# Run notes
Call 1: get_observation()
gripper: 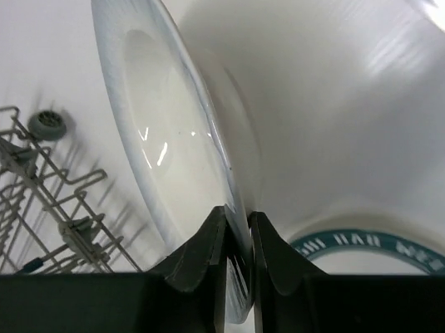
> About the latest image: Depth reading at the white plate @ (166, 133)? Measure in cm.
22.2 cm.
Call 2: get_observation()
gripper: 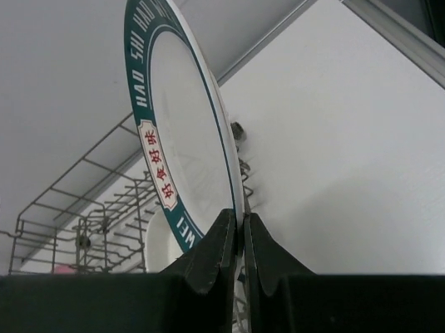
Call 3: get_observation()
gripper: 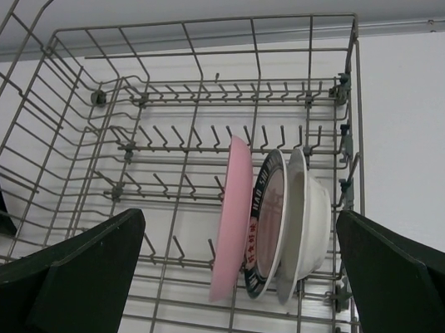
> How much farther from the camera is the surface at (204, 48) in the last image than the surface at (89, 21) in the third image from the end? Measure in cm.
38.7 cm.
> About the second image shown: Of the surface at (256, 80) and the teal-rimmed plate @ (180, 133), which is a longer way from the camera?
The surface at (256, 80).
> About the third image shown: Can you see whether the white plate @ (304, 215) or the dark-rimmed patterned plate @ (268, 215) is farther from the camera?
The dark-rimmed patterned plate.
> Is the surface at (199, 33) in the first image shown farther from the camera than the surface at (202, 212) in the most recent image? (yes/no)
No.
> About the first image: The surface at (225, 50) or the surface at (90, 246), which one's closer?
The surface at (225, 50).
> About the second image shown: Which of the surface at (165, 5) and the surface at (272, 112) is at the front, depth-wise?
The surface at (165, 5).
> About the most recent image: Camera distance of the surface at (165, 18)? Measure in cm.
72.2 cm.
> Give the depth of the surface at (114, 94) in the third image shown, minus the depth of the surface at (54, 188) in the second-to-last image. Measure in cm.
-13.9 cm.
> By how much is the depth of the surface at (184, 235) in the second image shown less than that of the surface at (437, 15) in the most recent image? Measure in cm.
38.9 cm.
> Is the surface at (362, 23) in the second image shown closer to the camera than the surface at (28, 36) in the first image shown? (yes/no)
No.
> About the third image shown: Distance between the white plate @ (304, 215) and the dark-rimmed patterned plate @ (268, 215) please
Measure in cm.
8.1 cm.
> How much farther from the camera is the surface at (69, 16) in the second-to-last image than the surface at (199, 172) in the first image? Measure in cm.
39.8 cm.
